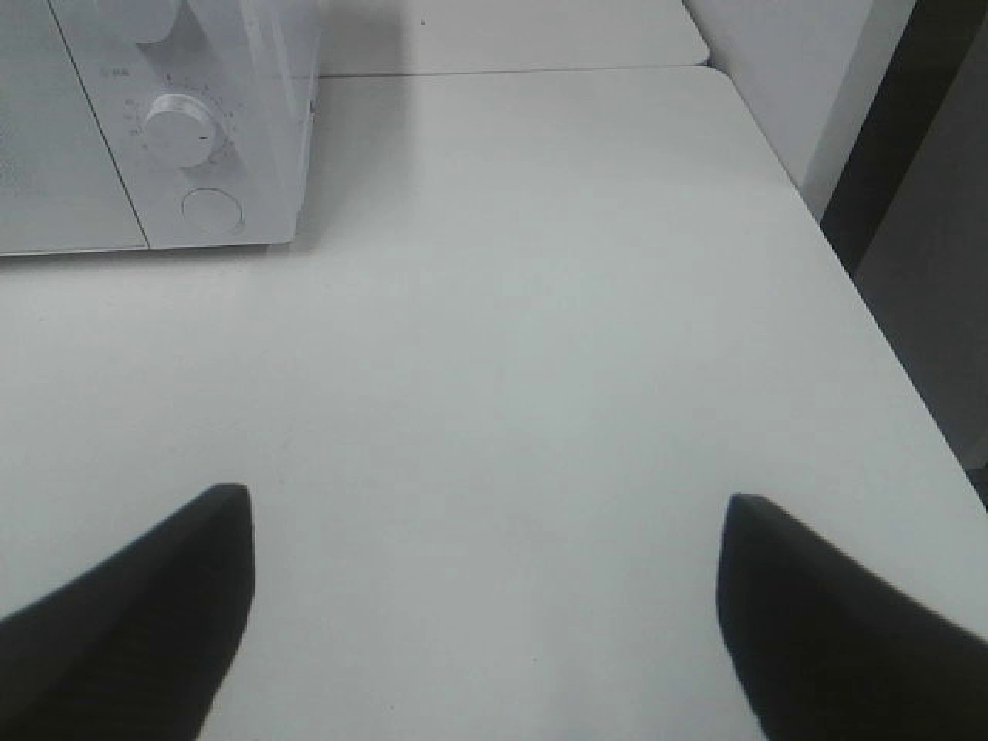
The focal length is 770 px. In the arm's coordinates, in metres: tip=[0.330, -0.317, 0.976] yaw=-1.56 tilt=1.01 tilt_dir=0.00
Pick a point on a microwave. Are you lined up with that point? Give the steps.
Microwave: pixel (156, 125)
Where the gripper would land if it went straight down: below the picture
Offset right in the picture ≈ -0.173 m
Offset up in the picture ≈ 0.302 m
Picture right, in the arm's axes = (cos(yaw), sin(yaw)) = (cos(-1.56), sin(-1.56)) = (0.011, -1.000)
Picture up, in the arm's axes = (-sin(yaw), cos(yaw)) = (1.000, 0.011)
Move = offset right × picture right + offset up × picture up = -0.173 × (0.011, -1.000) + 0.302 × (1.000, 0.011) = (0.300, 0.176) m
New position = tip + move = (0.330, -0.317) + (0.300, 0.176) = (0.630, -0.141) m
Distance to move = √(0.300² + 0.176²) = 0.348 m
Lined up (within 0.02 m)? 0.348 ≥ 0.02, so no
